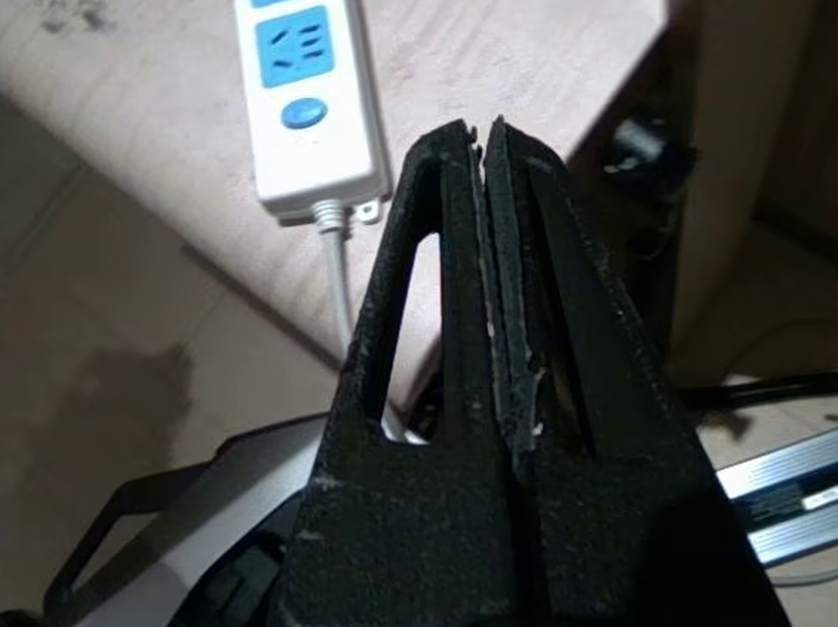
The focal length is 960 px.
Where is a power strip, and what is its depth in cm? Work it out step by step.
Pixel: (321, 160)
Endpoints: (240, 52), (364, 37)
Span in pixels = √((364 - 240)² + (52 - 37)²) = 125 px
Physical span ≈ 5.5 cm
Distance = focal length × physical span / span in pixels = 960 × 5.5 / 125 = 42.2 cm
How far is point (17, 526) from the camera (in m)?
1.23
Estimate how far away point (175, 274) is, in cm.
129.1
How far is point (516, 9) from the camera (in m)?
0.42
